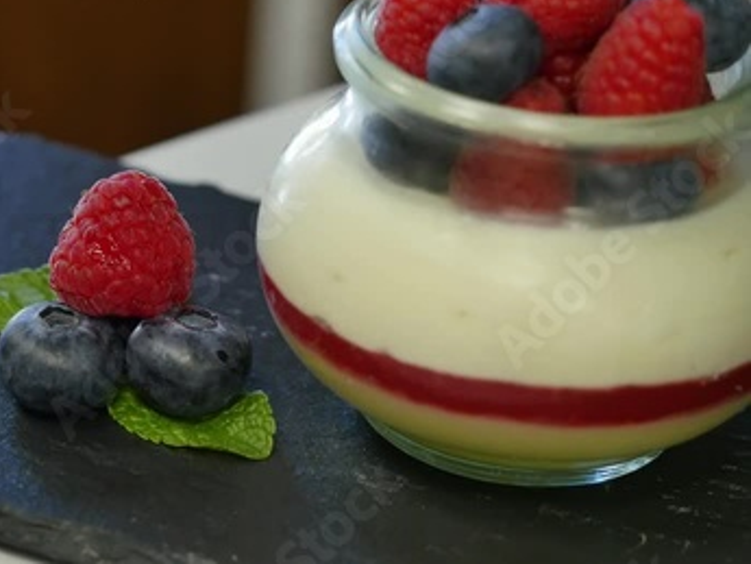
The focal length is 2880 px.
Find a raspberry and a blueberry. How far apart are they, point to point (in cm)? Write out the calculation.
Raspberry: pixel (125, 251), depth ≈ 39.6 cm
Blueberry: pixel (190, 362), depth ≈ 39.0 cm
Gap in the image plane ≈ 1.8 cm
Depth gap = 39.6 − 39.0 = 0.6 cm
Straight-line distance = √(gap in the image plane² + depth gap²) = √(1.8² + 0.6²) = 1.9 cm
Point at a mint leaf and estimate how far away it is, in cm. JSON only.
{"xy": [205, 434], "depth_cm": 39.5}
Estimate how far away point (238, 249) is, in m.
0.454
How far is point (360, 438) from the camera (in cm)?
39.9
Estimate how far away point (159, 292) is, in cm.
39.6
